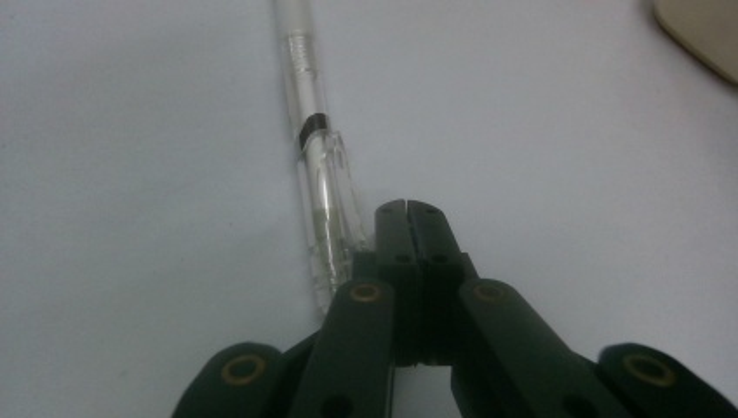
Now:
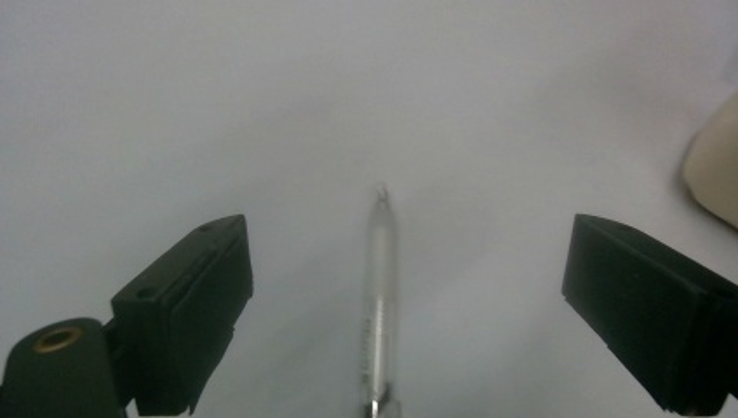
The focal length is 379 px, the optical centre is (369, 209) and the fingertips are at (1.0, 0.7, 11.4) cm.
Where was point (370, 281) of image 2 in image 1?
[284, 19]
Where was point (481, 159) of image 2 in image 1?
out of view
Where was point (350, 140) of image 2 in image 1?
out of view
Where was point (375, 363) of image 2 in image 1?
[300, 100]
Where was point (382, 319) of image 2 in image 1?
[305, 54]
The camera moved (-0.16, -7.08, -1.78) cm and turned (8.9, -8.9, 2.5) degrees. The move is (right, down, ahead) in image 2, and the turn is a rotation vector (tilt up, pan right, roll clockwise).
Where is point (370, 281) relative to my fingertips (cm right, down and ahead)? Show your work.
Match in image 1: (284, 19)
Lens distortion: small
Without the rotation = (284, 19) rotated by (-8.9, 8.9, -2.5) degrees = (341, 94)
Shift in y = 94 - 281 = -187 px
Pixels from centre = 94 - 209 = -115 px
Depth = (focal length × move down - pixels from centre × move ahead) / shift = (379 × (-7.08) - (-115) × (-1.78)) / (-187) = (-2683.32 - 204.7) / (-187) = -2888.02 / (-187) = 15.4 cm
Right of the camera = (x - centre x) × depth / focal length = (370 - 369) × 15.4 / 379 = 0.0 cm
Down from the camera = (y - centre y) × depth / focal length = (281 - 209) × 15.4 / 379 = 2.9 cm
Offset = (right, down, depth) - fingertips = (0.0, 2.9, 15.4) - (1.0, 0.7, 11.4) = (-1.0, 2.2, 4.0) cm
Would closing now pinch that exact spot? no
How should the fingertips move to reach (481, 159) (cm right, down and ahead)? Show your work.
Match in image 1: out of view, so can't triangulate
Depth by eye ≈ 19.5 cm
Right of the camera = (x - centre x) × depth / focal length = (481 - 369) × 19.5 / 379 = 5.8 cm
Down from the camera = (y - centre y) × depth / focal length = (159 - 209) × 19.5 / 379 = -2.6 cm
Offset = (right, down, depth) - fingertips = (5.8, -2.6, 19.5) - (1.0, 0.7, 11.4) = (4.8, -3.3, 8.1) cm
Would closing now pinch that exact spot? no
